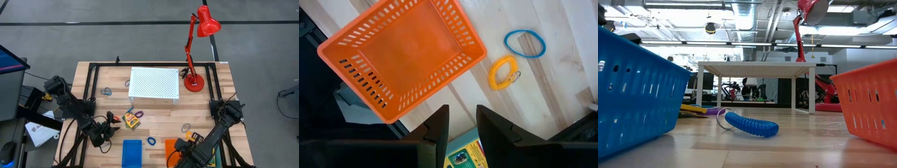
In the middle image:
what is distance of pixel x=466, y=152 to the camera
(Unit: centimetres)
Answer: 25.2 centimetres or so.
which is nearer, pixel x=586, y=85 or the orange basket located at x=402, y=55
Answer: Should be the orange basket located at x=402, y=55.
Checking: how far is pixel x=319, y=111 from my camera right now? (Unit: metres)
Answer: The depth is 0.231 metres.
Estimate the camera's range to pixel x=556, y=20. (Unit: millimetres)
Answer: Somewhere near 242 millimetres.
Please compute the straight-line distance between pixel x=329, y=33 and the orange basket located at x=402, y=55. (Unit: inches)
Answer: The distance is about 3.9 inches.
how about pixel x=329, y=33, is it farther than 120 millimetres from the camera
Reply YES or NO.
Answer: YES
